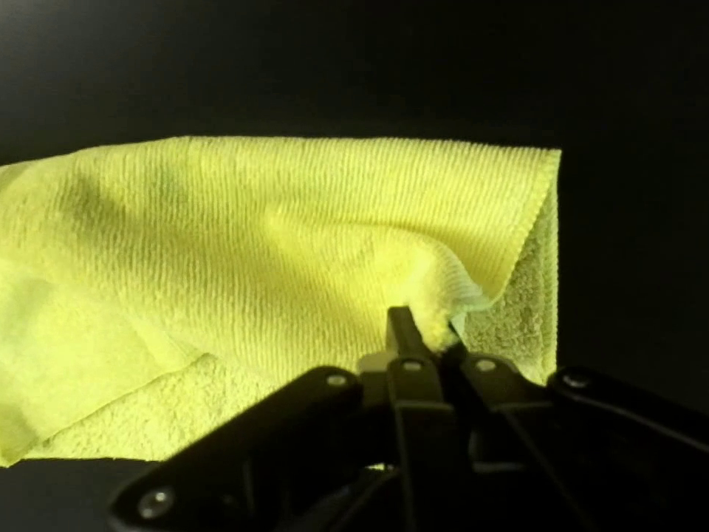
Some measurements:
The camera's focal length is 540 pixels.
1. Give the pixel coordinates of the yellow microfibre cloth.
[199, 244]
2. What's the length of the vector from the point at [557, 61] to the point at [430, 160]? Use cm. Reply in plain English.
Around 5 centimetres, point to point.
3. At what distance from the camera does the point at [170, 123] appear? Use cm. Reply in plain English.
I'd estimate 19 centimetres.
